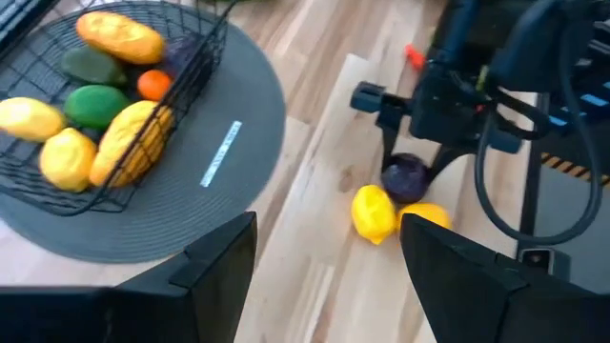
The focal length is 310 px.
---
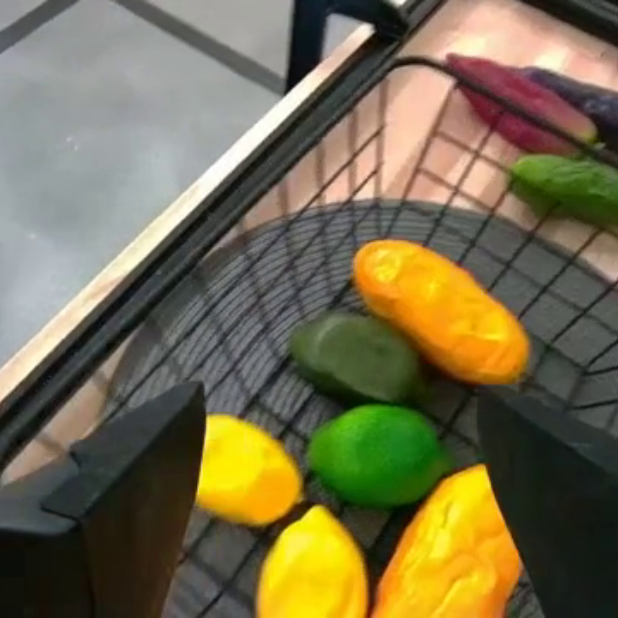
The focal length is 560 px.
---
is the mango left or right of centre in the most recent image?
right
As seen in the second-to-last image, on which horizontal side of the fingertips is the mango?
left
